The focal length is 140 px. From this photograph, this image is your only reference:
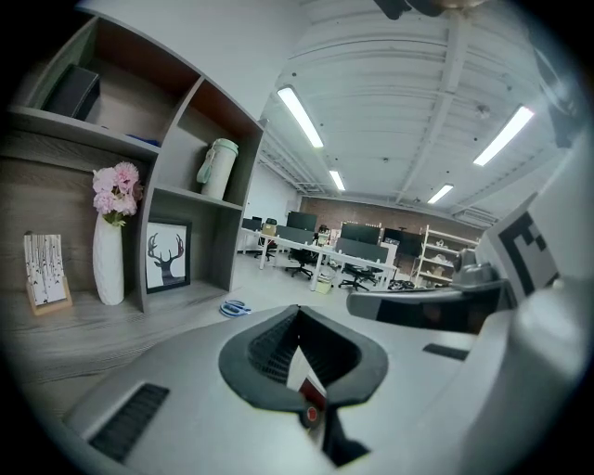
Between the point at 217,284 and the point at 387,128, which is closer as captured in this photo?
the point at 217,284

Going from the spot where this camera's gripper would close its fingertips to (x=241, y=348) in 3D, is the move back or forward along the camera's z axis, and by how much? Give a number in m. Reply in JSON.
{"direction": "back", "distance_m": 0.058}

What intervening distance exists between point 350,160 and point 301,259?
2574 millimetres

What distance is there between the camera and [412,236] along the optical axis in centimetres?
360.0

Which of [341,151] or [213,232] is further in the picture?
[341,151]

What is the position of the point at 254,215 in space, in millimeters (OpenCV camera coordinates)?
(-1153, -637, 3895)

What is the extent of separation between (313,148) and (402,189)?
2700 millimetres

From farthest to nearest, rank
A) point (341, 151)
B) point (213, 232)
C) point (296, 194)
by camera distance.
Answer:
point (296, 194) > point (341, 151) > point (213, 232)

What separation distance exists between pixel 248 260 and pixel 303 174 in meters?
2.90

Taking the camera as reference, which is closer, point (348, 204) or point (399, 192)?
point (399, 192)

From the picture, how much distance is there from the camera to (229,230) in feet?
1.39

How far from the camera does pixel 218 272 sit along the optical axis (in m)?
0.44

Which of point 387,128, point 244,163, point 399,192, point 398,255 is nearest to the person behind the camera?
point 244,163

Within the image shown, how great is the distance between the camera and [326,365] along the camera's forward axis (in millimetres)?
69

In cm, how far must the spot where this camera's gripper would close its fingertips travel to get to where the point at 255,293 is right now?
39.6

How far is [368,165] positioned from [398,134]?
122.8 centimetres

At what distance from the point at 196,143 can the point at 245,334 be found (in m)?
0.51

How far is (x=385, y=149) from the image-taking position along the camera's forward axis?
216.7cm

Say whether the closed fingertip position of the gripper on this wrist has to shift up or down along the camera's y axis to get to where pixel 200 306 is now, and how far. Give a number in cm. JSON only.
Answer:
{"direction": "down", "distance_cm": 12.4}

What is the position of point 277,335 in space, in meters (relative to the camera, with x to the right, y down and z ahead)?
(-0.011, 0.059, 0.075)

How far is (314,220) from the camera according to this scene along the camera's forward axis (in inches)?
99.30

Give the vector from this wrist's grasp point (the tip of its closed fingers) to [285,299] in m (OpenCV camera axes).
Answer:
(-0.143, 0.802, 1.745)

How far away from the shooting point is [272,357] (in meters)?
0.07

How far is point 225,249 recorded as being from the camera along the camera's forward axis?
427 mm

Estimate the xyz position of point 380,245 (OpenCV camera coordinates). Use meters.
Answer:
(1.314, 0.115, 1.948)

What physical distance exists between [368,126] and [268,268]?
132.54 inches

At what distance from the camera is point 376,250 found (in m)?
1.93
